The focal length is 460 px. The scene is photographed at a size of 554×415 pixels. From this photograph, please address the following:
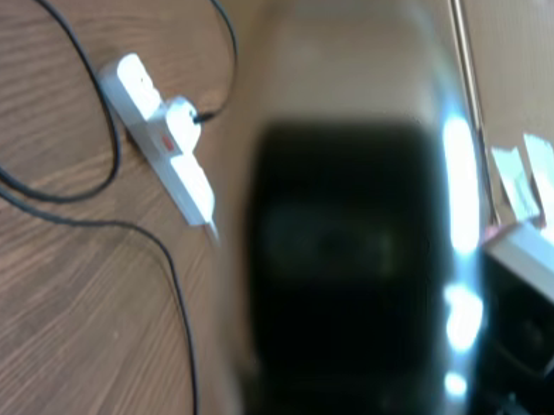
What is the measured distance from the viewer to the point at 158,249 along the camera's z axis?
19.89 inches

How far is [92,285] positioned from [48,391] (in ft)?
0.294

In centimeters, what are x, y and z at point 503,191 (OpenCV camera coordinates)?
(49.3, -3.6, 94.2)

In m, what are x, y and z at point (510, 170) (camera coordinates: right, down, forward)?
(0.499, -0.080, 0.921)

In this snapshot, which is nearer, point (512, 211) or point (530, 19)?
point (530, 19)

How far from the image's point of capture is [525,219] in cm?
95.9

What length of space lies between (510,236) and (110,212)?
36.8 centimetres

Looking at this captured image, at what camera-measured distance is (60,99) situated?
0.416 m

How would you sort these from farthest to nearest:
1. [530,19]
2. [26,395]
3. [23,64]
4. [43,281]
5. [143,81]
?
[530,19]
[143,81]
[23,64]
[43,281]
[26,395]

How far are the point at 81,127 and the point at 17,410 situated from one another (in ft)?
0.764

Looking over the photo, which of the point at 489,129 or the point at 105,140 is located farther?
the point at 489,129

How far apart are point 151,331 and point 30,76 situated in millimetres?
242

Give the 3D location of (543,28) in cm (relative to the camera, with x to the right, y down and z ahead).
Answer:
(50.5, -34.1, 80.8)

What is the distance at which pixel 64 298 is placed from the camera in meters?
0.366

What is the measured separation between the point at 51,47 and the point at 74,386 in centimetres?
28.0

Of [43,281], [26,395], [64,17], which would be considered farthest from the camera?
[64,17]

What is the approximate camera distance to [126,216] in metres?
0.465

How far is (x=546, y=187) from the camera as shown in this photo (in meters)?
0.923

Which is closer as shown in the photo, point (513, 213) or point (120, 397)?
point (120, 397)

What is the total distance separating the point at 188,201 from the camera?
556 mm

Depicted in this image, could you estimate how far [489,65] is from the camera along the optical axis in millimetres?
848

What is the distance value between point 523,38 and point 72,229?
0.836 meters

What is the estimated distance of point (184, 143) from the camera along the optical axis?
0.501 metres
